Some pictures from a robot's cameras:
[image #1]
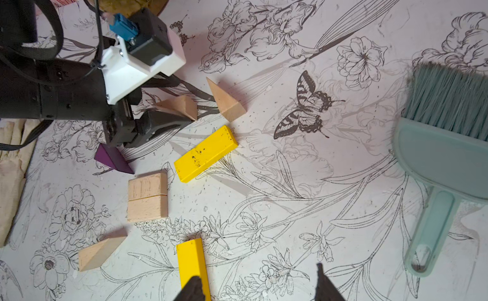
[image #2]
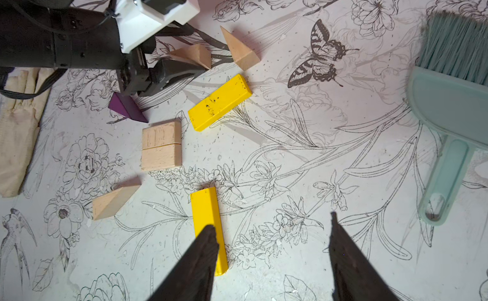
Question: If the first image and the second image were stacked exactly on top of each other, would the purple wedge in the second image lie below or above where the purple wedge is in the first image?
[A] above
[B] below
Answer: A

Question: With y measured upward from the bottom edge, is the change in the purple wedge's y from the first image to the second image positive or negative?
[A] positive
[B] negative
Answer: A

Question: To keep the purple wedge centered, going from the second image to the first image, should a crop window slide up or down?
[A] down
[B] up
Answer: A

